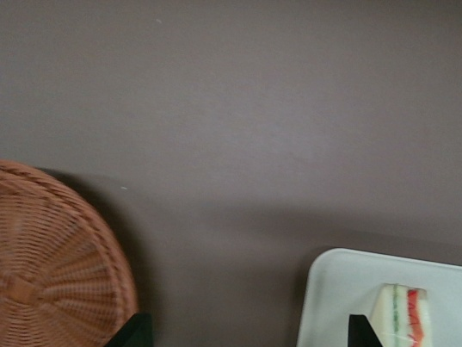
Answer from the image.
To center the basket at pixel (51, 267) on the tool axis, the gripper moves 24 cm left and 4 cm down.
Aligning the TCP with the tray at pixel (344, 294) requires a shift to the right.
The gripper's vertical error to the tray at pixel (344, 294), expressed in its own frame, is 7 cm down.
